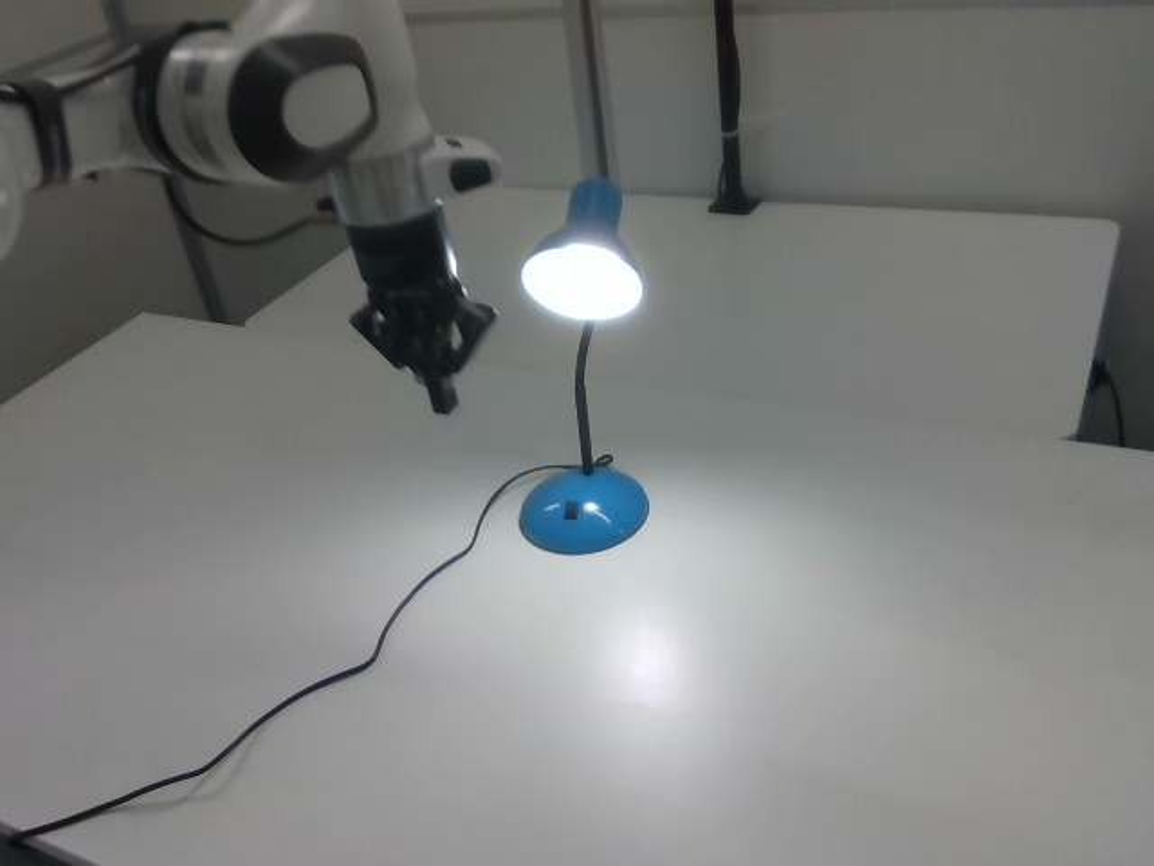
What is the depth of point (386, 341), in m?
0.899
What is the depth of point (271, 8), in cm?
70.3
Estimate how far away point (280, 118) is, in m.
0.680
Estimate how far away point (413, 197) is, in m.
0.795
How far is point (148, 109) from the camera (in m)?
0.717
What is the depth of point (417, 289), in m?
0.854
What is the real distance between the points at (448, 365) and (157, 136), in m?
0.274
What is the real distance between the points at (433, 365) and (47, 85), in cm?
33.7
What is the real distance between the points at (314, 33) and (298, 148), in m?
0.079
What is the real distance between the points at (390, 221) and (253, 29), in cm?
16.7
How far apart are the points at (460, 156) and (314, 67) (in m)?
0.143
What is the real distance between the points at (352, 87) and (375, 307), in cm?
20.9
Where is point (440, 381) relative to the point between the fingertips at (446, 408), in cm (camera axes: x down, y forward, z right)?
-2.2, -2.4, -0.2
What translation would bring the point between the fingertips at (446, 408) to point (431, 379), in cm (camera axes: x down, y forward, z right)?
-2.3, -2.7, -0.9
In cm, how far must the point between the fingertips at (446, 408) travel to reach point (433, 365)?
5.2
